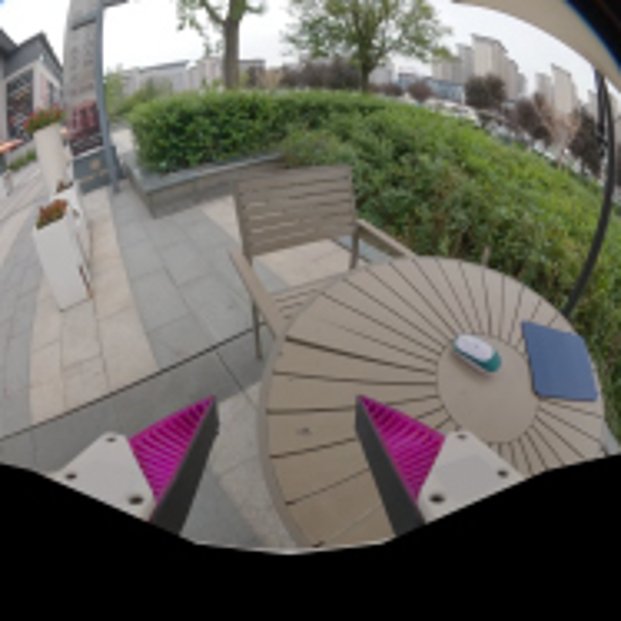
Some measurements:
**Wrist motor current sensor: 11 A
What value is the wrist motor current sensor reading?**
11 A

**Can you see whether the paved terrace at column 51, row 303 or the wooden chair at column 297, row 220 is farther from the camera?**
paved terrace

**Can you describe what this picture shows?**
A gripper with two magenta-lined fingers is held near a round slatted outdoor table with a computer mouse and a dark blue mat on it, with a chair, a paved area and green bushes around.

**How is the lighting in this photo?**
It is soft, even daylight under a pale, overcast-looking sky.

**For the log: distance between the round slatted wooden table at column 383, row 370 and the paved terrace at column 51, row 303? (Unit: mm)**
2366

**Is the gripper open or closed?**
The gripper is open, with its two fingers apart.

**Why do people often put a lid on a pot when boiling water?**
A lid traps heat, so the water boils faster and uses less energy.

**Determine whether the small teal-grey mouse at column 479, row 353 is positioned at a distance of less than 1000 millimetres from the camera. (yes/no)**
yes

